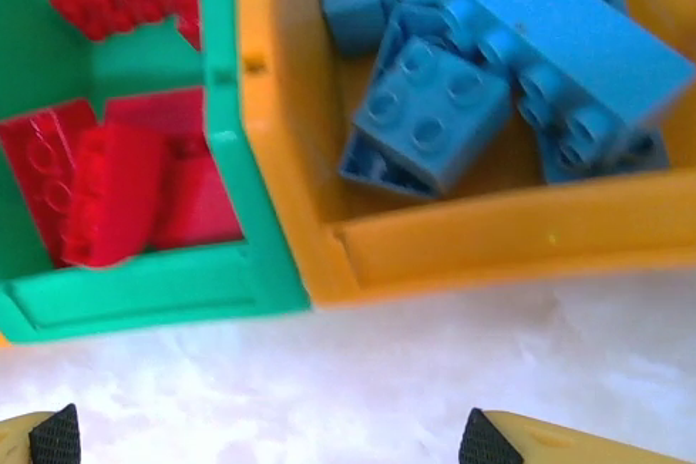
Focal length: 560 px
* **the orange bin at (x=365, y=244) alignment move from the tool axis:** 0.028 m to the right; 0.000 m up.
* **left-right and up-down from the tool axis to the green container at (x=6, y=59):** 0.103 m to the left; 0.037 m up.
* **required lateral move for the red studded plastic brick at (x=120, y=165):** Left.
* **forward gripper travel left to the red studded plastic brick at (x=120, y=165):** 0.102 m.
